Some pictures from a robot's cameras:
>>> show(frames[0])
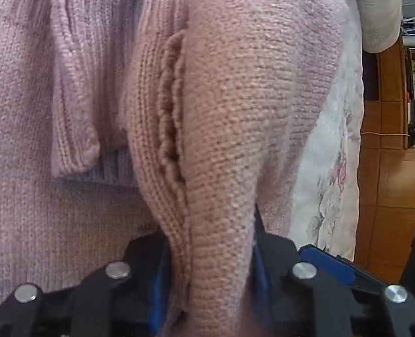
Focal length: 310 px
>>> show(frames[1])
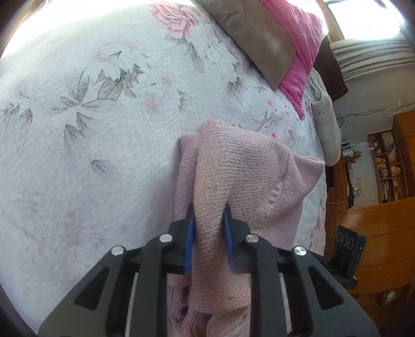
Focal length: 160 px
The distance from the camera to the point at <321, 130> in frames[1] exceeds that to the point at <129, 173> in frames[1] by 70.4 centimetres.
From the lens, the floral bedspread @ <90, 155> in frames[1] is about 8.7 centimetres away.
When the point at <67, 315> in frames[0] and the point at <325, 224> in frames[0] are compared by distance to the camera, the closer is the point at <67, 315> in frames[0].
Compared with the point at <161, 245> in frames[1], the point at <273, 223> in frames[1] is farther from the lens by 9.6 centimetres.
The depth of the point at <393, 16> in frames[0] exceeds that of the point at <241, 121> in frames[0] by 78.4 centimetres.
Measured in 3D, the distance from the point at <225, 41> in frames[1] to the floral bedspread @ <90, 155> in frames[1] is 32.0 centimetres.
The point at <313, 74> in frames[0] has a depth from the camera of 10.5 centimetres.
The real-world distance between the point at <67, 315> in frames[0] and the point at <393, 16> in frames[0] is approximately 121.8 centimetres.
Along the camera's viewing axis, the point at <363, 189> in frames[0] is 184.1 centimetres out.
